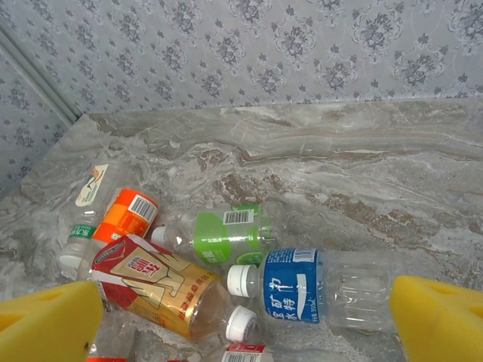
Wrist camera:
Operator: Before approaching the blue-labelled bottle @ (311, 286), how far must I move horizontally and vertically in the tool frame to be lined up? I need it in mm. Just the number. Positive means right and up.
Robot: +57, -113
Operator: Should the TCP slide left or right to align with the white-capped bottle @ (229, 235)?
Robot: left
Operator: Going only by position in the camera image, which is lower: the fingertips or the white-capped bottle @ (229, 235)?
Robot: the fingertips
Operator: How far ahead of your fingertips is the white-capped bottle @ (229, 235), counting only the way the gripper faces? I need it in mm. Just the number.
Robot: 185
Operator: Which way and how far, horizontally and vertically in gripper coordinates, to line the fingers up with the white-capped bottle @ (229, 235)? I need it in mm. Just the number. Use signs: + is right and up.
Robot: -14, -111
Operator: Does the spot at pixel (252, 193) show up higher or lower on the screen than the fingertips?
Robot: higher
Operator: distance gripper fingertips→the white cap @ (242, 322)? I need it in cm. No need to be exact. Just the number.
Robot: 19
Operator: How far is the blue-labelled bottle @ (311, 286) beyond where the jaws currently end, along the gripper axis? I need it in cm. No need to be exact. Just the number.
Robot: 12
